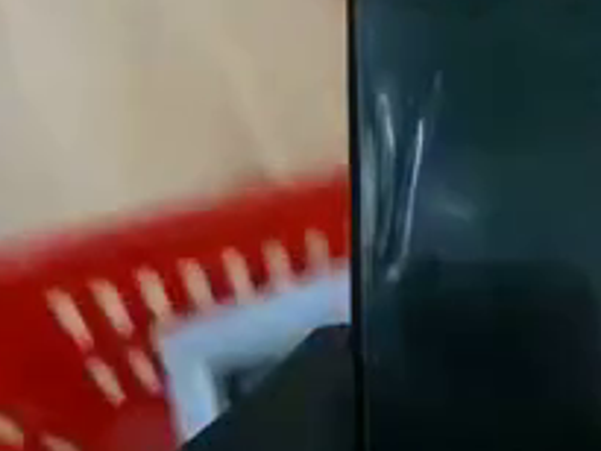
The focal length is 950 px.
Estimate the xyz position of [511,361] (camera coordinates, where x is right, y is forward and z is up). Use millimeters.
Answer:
(21, 91, -13)

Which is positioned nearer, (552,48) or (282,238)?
(552,48)

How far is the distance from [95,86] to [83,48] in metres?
0.011

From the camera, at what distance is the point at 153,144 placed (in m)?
0.227

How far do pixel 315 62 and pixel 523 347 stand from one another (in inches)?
6.08

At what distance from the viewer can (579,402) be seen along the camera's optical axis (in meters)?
0.089

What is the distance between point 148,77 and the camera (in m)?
0.235

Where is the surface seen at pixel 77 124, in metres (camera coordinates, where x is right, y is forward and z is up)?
(-0.050, 0.230, 0.024)

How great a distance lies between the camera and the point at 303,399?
86mm

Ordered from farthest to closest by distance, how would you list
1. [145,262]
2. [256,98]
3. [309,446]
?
[256,98], [145,262], [309,446]

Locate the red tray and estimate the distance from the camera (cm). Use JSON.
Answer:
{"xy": [65, 385], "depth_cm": 17.3}

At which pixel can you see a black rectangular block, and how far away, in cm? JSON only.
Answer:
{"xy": [505, 136], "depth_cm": 9.5}

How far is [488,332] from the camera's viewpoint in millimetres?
92

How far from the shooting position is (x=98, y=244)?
15.8cm

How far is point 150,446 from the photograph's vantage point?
0.619 feet

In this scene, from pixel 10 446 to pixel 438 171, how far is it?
0.308 feet

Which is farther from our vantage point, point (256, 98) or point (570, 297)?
point (256, 98)

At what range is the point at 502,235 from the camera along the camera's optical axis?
0.093 metres

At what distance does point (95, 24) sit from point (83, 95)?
0.80 inches
